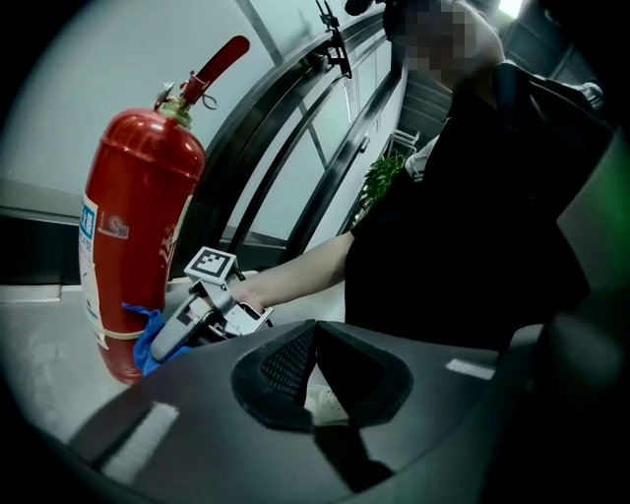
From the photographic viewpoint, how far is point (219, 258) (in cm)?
22.1

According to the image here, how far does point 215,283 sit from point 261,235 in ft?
2.207

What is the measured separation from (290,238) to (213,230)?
71.4 cm

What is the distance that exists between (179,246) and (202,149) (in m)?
0.436

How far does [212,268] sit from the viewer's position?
0.660 feet

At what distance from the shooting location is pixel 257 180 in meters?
0.584

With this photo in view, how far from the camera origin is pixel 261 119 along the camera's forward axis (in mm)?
413

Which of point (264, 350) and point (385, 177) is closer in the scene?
point (264, 350)

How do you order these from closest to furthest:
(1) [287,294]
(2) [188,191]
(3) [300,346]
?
1. (3) [300,346]
2. (2) [188,191]
3. (1) [287,294]

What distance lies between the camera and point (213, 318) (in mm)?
182

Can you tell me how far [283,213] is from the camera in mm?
918

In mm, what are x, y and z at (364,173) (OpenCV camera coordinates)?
(731, -1121, 1939)

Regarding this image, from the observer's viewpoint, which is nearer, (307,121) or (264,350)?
(264,350)

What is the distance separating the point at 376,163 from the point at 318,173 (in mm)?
1224

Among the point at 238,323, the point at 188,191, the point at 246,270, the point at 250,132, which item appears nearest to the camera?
the point at 188,191

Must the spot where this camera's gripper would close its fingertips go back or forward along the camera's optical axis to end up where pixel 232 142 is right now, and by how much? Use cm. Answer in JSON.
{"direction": "forward", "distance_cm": 27.6}

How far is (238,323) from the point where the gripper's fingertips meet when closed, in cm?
14.5

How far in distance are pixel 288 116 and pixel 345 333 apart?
758mm

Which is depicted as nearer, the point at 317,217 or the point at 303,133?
the point at 303,133

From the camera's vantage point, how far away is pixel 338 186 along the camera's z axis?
1221mm

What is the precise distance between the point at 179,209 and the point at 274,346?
0.172 m

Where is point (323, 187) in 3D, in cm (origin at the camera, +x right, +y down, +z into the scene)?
(7.9, -53.6, 118.6)

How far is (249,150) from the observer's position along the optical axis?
45.9cm

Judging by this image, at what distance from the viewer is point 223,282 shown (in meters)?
0.194

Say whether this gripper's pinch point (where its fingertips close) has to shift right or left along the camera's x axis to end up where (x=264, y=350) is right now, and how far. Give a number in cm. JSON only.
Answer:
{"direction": "left", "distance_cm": 3.2}

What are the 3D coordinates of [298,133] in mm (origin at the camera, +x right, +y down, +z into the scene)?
(-62, -480, 510)

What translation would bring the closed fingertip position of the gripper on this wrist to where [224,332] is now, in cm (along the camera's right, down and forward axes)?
(-14.0, 6.7, 7.6)
